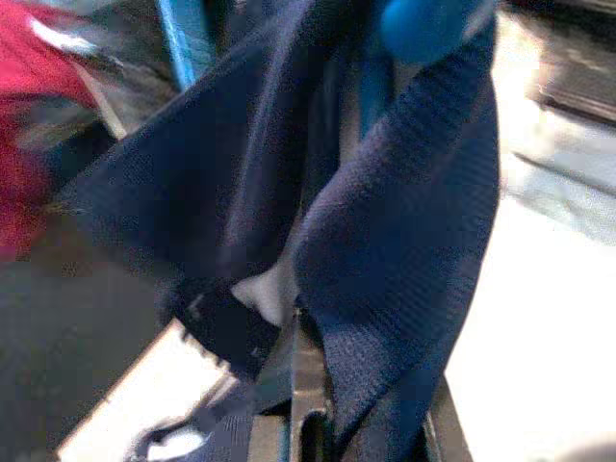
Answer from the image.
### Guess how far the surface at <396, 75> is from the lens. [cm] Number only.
6.0

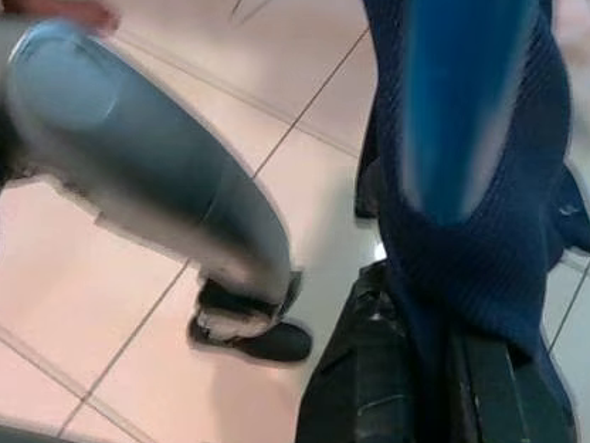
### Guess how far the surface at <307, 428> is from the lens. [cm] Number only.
7.3

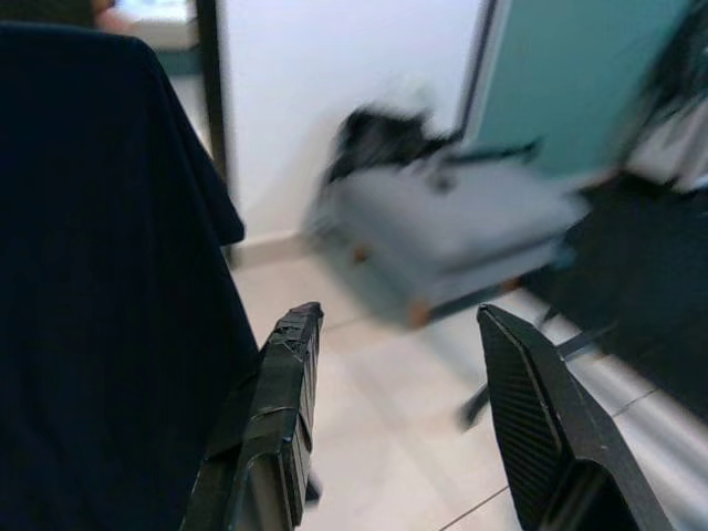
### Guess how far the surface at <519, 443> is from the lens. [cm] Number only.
7.9

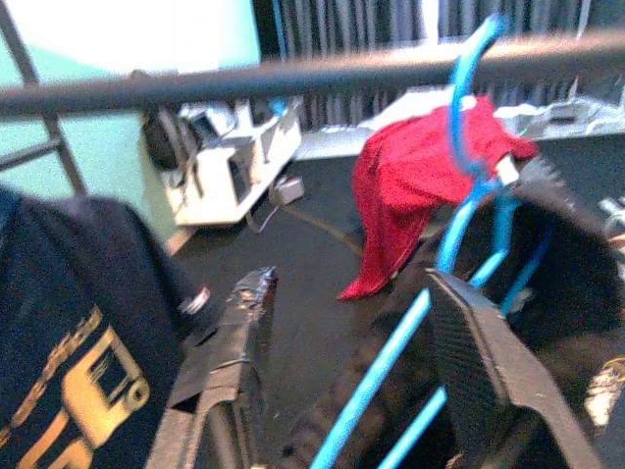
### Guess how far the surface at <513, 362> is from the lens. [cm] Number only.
7.3

